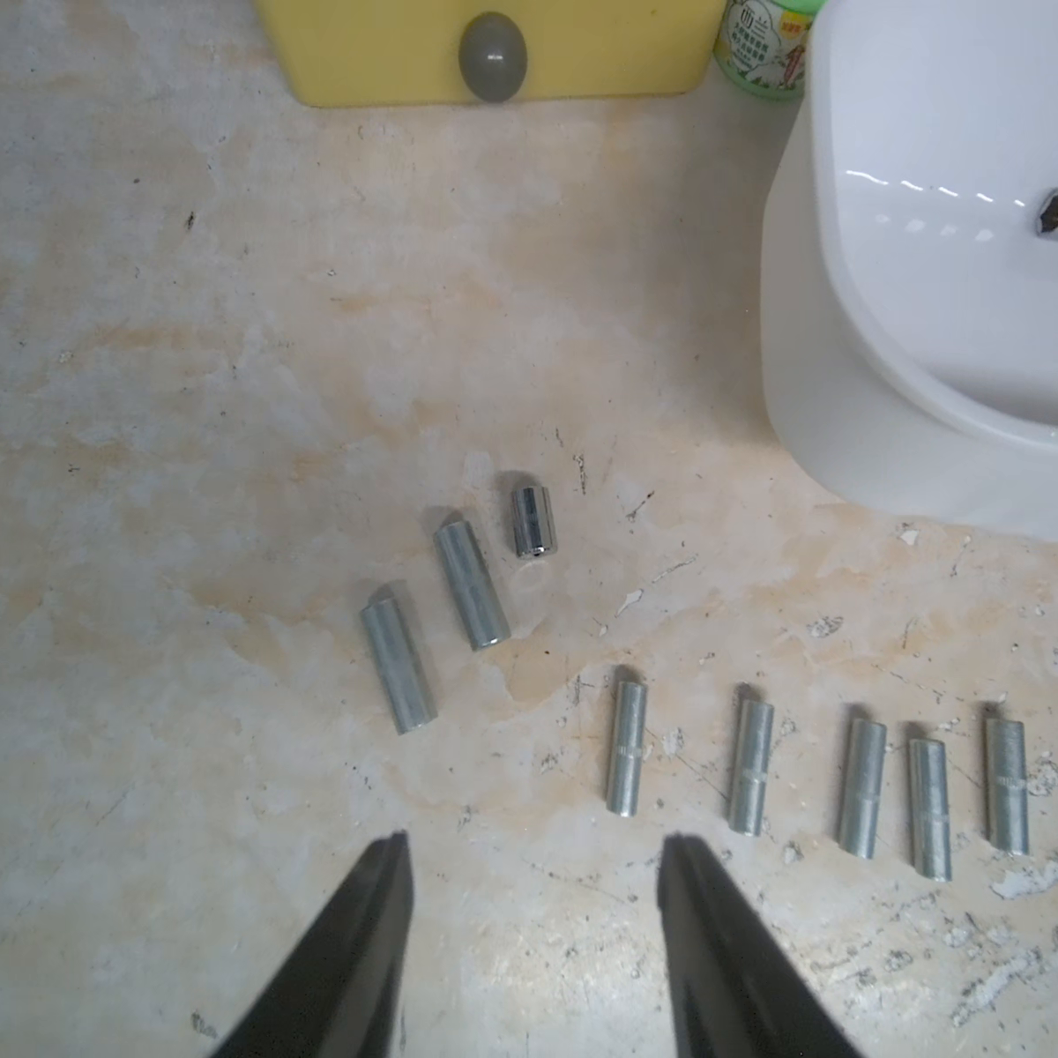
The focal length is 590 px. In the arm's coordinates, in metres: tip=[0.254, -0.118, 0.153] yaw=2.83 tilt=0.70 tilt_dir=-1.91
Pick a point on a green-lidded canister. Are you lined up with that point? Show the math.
Green-lidded canister: pixel (776, 71)
Where the gripper would land, going straight down: (544, 754)
Error right in the picture: about 0.108 m
Error up in the picture: about 0.282 m
Picture right, in the arm's axes = (cos(yaw), sin(yaw)) = (cos(2.83), sin(2.83)) = (-0.952, 0.307)
Picture up, in the arm's axes = (-sin(yaw), cos(yaw)) = (-0.307, -0.952)
Move = error right * picture right + error up * picture up = 0.108 * (-0.952, 0.307) + 0.282 * (-0.307, -0.952) = (-0.189, -0.235) m
New position = tip + move = (0.254, -0.118) + (-0.189, -0.235) = (0.065, -0.353) m
Length of the move = sqrt((-0.189)^2 + (-0.235)^2) = 0.302 m
Lined up (within 0.02 m)? 0.302 >= 0.02, so no
